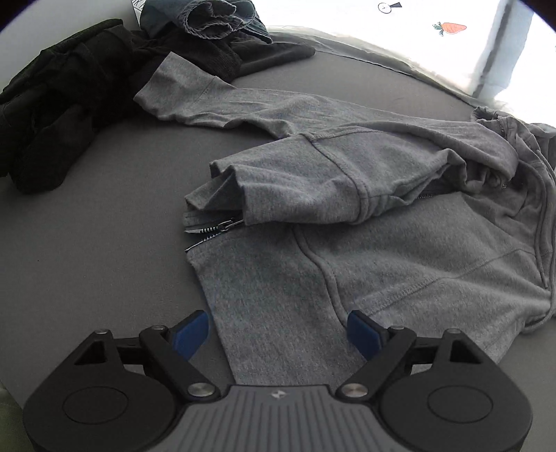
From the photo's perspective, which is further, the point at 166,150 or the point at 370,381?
the point at 166,150

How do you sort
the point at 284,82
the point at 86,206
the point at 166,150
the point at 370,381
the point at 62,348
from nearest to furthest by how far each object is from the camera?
1. the point at 370,381
2. the point at 62,348
3. the point at 86,206
4. the point at 166,150
5. the point at 284,82

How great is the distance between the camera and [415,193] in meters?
0.183

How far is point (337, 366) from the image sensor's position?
15.0 cm

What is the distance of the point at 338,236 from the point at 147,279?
14.8 cm

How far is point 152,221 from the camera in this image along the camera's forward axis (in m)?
0.203

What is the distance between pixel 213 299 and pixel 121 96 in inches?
12.53

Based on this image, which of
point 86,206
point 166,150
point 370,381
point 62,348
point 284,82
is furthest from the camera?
point 284,82

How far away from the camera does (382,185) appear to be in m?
0.174

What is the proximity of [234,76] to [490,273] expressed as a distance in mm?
420

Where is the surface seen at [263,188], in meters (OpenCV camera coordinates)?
(-0.009, -0.041, 0.159)

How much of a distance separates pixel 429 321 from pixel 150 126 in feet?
1.189

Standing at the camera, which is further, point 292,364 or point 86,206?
point 86,206

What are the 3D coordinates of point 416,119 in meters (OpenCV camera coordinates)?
(0.197, -0.190, 0.291)

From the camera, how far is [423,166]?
0.178 metres

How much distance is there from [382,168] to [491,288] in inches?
5.45

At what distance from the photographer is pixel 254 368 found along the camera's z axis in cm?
15.0

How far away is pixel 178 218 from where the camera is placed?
0.669ft

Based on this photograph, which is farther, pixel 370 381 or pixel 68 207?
pixel 68 207

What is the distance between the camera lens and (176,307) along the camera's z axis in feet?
0.550

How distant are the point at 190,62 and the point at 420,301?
39.8 cm

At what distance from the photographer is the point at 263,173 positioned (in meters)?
0.169

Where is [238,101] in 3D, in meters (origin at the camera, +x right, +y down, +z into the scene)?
(-0.051, -0.203, 0.300)
